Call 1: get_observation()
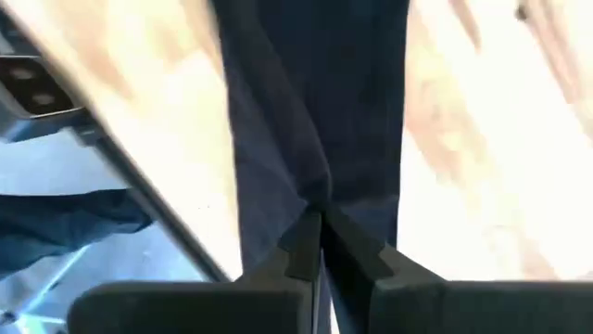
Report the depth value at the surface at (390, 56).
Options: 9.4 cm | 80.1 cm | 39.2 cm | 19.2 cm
19.2 cm
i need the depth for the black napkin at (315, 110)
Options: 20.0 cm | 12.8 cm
20.0 cm
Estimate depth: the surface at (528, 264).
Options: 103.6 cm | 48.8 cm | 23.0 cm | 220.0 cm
23.0 cm
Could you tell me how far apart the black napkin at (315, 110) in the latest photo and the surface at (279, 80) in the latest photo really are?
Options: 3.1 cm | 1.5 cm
3.1 cm
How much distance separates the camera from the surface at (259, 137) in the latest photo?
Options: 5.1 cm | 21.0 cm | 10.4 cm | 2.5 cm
21.0 cm
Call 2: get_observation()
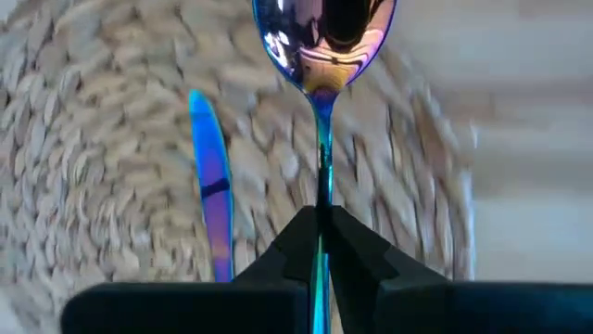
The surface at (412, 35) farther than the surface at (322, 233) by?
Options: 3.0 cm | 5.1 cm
5.1 cm
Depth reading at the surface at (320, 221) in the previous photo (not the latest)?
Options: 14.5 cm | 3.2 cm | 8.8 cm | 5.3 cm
8.8 cm
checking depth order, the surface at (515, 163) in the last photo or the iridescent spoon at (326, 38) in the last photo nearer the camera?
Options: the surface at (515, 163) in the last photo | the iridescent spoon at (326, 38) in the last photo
the iridescent spoon at (326, 38) in the last photo
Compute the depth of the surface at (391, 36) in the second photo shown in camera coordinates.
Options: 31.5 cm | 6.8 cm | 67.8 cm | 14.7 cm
14.7 cm
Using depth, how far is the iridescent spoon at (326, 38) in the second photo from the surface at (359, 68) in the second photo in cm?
1.4 cm
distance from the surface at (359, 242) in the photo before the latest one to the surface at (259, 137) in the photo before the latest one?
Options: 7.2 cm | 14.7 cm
14.7 cm
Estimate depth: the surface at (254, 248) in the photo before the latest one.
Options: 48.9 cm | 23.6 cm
23.6 cm
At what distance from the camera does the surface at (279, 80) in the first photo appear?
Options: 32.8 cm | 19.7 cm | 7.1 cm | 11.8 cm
19.7 cm
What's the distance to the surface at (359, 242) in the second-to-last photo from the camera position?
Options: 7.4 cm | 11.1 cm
7.4 cm
